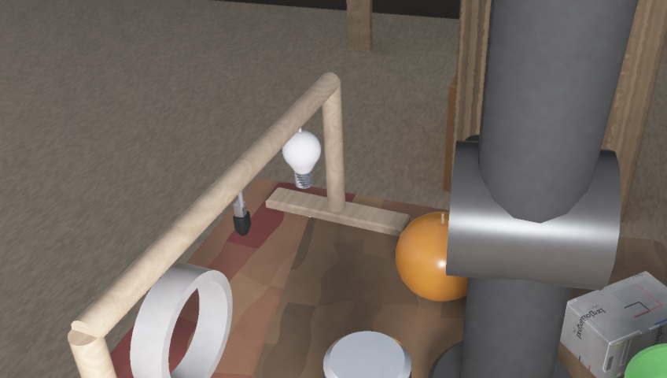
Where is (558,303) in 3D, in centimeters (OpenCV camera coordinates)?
(14.1, 7.2, 44.3)

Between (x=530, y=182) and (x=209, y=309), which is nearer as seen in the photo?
(x=530, y=182)

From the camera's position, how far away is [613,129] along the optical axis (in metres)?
2.094

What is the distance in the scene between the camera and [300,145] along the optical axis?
2.076 ft

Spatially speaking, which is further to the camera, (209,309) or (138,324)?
(209,309)

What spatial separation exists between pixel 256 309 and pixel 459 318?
0.187 m

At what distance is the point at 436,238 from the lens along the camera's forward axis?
0.613 metres

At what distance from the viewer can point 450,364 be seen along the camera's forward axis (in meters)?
0.544

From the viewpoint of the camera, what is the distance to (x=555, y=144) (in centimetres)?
35.2

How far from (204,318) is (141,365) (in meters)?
0.083

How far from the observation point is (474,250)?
40.6 centimetres

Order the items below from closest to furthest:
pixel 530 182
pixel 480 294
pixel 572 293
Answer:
pixel 530 182 → pixel 480 294 → pixel 572 293

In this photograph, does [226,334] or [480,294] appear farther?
[226,334]

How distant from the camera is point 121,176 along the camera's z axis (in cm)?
260.2

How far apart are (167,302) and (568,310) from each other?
1.072 feet

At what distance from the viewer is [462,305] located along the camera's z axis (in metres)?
0.647

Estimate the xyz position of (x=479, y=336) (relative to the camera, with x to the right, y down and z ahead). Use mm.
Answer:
(97, 98, 468)

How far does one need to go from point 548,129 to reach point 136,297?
0.264 m

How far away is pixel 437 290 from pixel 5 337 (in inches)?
66.01

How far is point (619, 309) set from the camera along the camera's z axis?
22.55 inches

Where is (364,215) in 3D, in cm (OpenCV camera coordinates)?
(3.3, 2.8, 75.4)

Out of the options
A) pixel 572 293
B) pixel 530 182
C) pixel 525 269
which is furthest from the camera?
pixel 572 293

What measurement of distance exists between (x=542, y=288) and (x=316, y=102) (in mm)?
292
